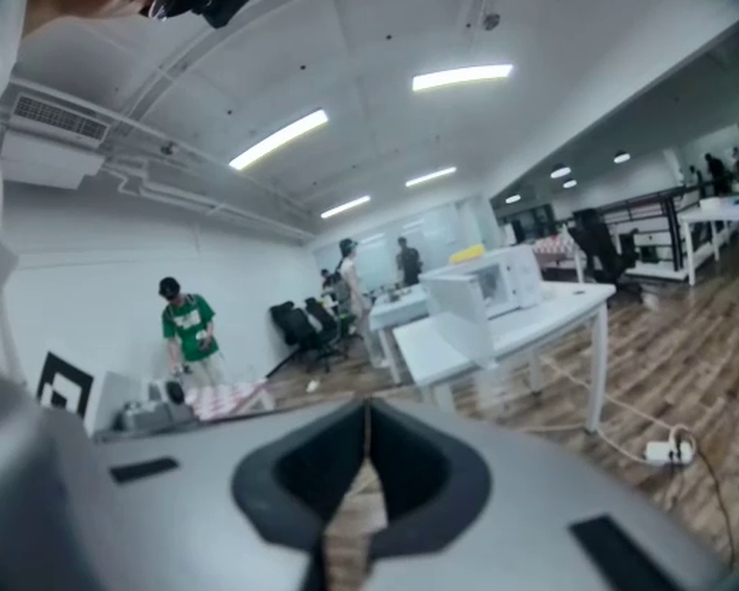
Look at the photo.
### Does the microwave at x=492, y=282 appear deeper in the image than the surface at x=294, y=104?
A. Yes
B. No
B

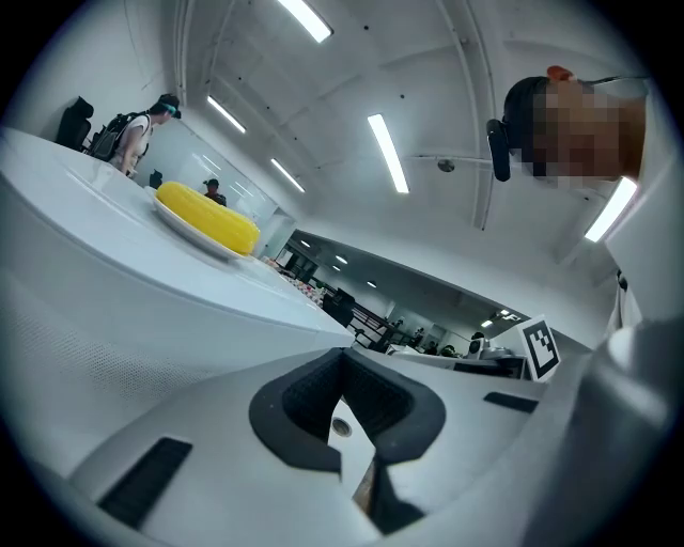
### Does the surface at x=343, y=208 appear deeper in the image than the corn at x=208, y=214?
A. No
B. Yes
B

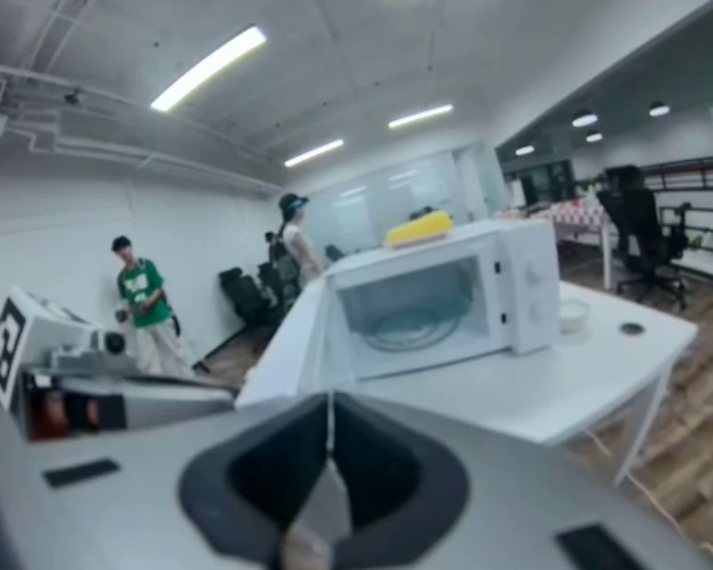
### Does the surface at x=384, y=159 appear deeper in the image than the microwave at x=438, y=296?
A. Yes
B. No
A

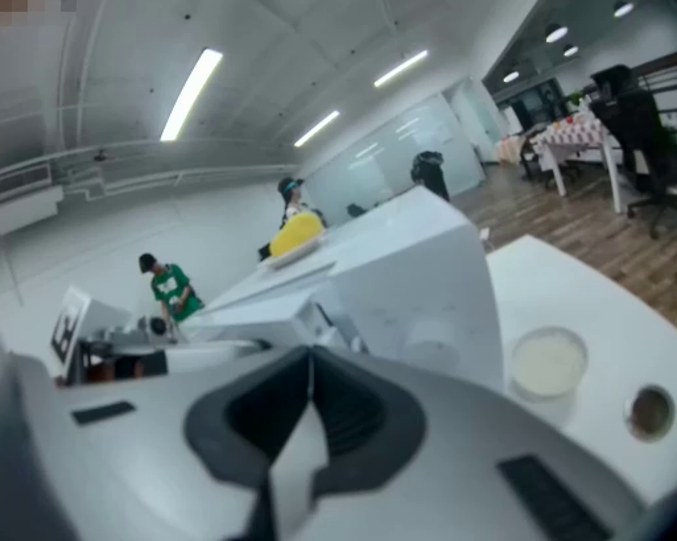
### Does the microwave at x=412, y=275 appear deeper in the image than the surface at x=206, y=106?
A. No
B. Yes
A

